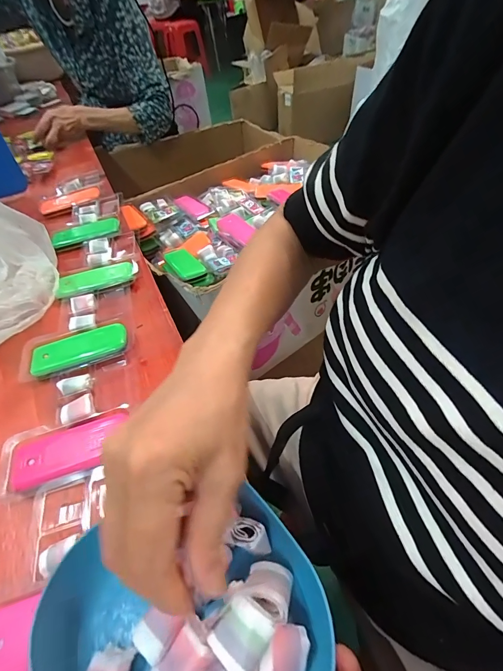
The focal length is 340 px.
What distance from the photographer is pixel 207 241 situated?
0.657m

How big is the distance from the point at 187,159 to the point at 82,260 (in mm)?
743

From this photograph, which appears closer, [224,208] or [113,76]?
[224,208]

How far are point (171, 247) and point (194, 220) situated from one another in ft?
0.320

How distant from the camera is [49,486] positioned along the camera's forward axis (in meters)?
0.284

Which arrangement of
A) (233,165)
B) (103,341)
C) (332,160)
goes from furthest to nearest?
(233,165)
(103,341)
(332,160)

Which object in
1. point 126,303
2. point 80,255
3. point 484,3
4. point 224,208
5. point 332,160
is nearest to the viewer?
point 484,3

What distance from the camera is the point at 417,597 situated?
0.879 ft

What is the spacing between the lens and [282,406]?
47.9cm

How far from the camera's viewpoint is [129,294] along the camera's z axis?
45.6 cm

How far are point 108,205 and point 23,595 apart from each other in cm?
54.4

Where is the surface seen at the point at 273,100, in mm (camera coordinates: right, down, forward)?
(144, -1530, 2241)

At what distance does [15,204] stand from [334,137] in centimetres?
240.6

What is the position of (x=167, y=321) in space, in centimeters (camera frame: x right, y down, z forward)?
(-10.4, -1.7, 42.5)

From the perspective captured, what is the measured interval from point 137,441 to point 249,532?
0.337 feet

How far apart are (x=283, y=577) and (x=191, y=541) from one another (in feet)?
0.225

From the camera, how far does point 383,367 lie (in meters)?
0.227

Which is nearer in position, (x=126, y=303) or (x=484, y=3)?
(x=484, y=3)

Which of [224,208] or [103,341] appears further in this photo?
[224,208]

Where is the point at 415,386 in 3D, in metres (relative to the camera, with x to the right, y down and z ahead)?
(0.099, 0.031, 0.208)

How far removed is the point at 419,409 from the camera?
0.204 meters

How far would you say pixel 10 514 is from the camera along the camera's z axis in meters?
0.285

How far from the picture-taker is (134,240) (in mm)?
524
